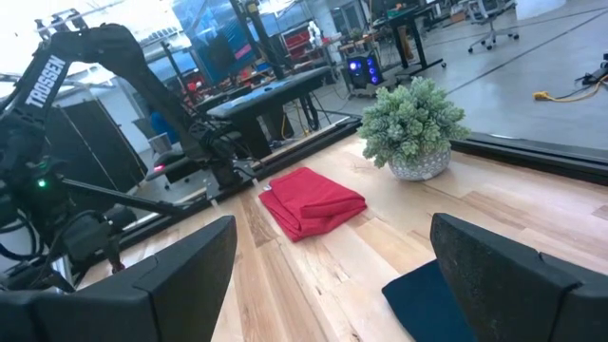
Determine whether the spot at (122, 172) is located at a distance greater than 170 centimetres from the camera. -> Yes.
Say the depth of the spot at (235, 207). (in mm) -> 671 millimetres.
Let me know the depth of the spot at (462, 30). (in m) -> 5.124 metres.
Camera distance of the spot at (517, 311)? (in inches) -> 2.7 inches.
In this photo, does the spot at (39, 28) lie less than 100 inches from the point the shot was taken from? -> No.
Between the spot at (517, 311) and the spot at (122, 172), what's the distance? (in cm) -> 478.6 centimetres.
